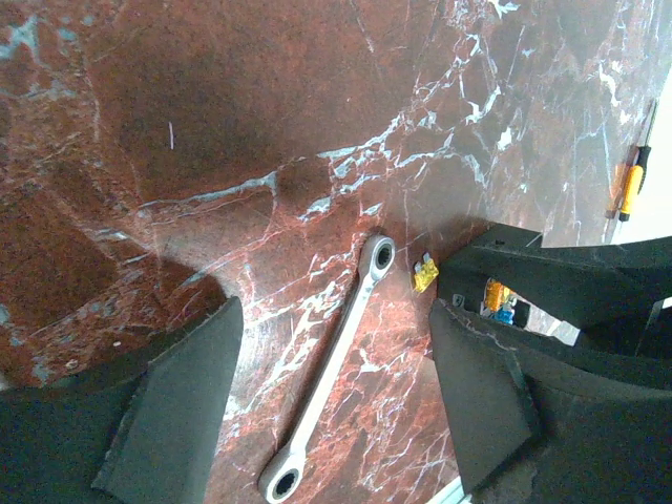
<question>I'm wondering how far pixel (231,203) is from pixel (468,331). (in centimetres) Digits only.</question>
<answer>8.6</answer>
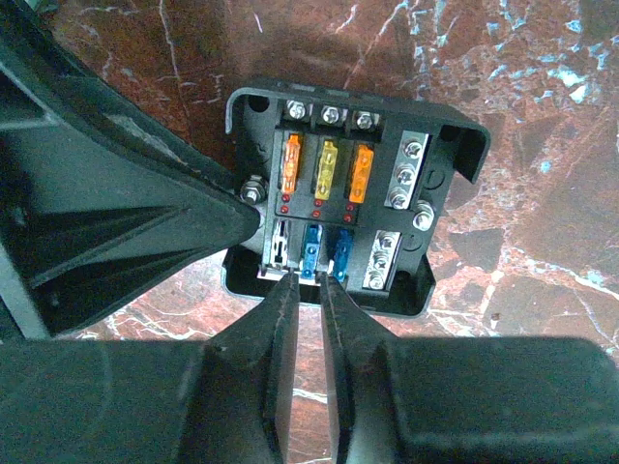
<question>I'm wondering how far pixel (278,183) is from pixel (41,333). (in centimetres) Digits only.</question>
<answer>8.6</answer>
